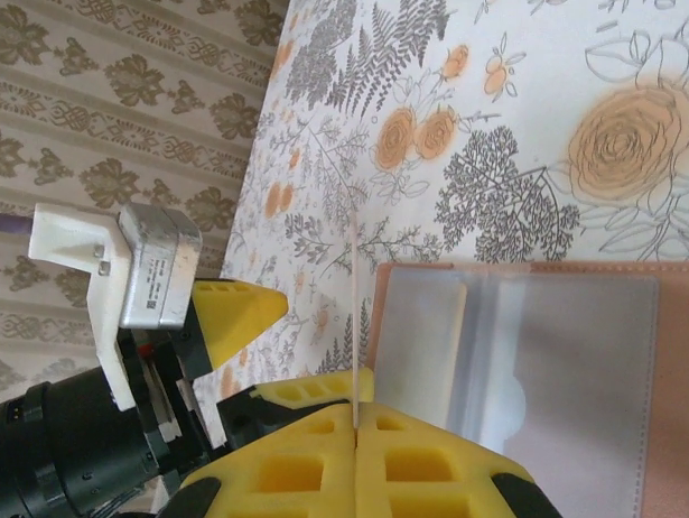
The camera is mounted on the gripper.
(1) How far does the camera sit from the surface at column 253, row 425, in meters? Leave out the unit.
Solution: 0.157
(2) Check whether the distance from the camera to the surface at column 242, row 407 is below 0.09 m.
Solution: nope
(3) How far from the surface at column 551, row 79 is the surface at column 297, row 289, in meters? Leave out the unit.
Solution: 0.240
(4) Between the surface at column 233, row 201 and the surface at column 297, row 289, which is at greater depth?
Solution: surface at column 233, row 201
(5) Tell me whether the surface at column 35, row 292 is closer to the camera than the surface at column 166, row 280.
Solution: nope
